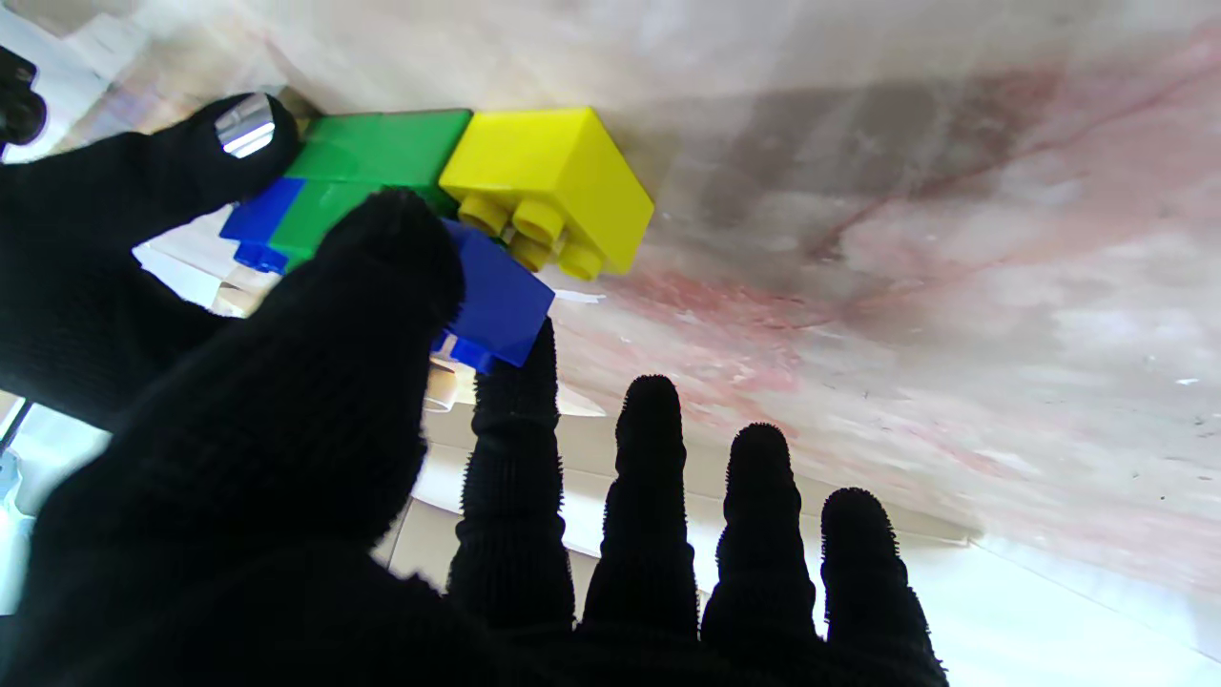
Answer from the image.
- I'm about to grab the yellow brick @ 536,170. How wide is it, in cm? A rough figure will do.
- around 5 centimeters
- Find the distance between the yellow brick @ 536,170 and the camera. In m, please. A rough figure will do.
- around 0.10 meters
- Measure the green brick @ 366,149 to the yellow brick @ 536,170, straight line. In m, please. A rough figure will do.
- around 0.06 meters
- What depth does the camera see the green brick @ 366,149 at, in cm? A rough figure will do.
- around 13 centimeters
